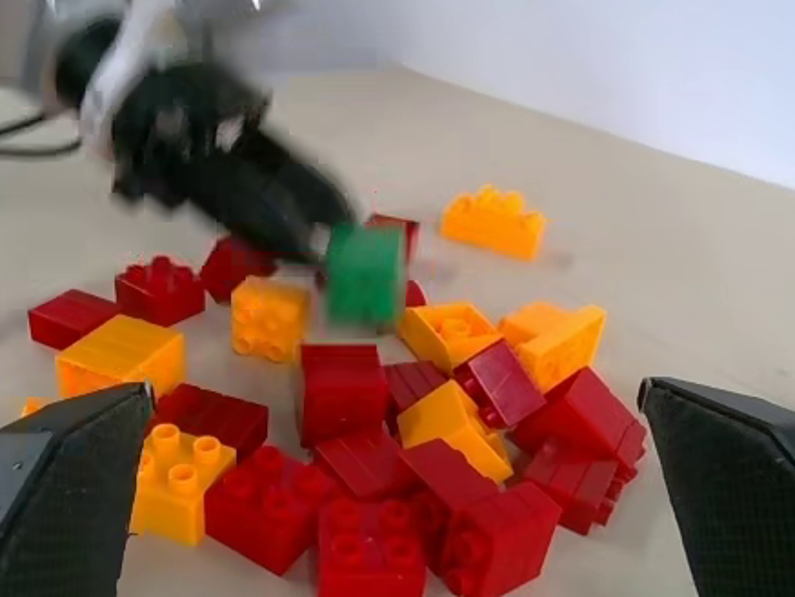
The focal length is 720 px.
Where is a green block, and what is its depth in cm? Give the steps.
Pixel: (366, 257)
Opposite edges: (365, 228), (365, 324)
Span in pixels = 324 − 228 = 96 px
Actual span ≈ 4.1 cm
Distance from the camera = focal length × actual span / span in pixels = 720 × 4.1 / 96 = 30.7 cm
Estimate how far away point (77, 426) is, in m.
0.077
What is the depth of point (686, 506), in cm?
9.1
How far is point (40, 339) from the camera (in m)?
0.311
